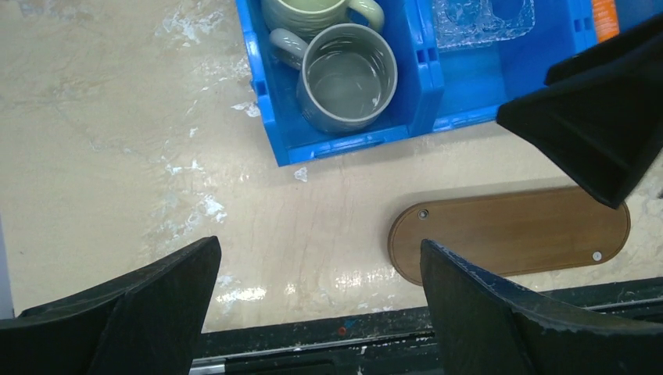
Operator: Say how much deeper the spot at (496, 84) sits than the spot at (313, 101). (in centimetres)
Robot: Just about 11.0cm.
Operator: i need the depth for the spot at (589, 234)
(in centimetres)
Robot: It's roughly 41.4cm from the lens.
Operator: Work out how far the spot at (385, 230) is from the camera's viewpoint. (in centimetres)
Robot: Maybe 41.6cm.
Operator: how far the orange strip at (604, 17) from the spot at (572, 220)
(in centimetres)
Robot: I get 24.5cm.
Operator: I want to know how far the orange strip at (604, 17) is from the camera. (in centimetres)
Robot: Roughly 39.6cm from the viewpoint.
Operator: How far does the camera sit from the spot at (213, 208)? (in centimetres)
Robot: Its depth is about 39.5cm.
